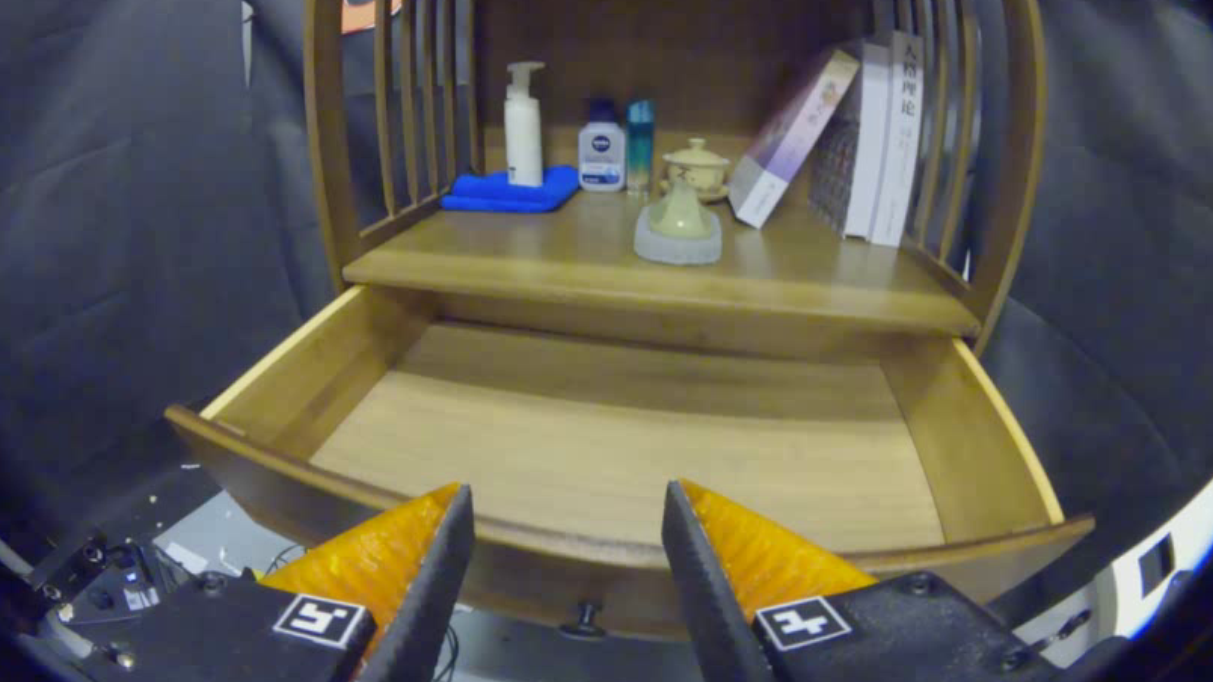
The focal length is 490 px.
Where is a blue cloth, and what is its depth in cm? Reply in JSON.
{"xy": [482, 195], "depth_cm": 54.6}
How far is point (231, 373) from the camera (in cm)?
99.3
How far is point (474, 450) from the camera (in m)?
0.35
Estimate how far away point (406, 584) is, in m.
0.08
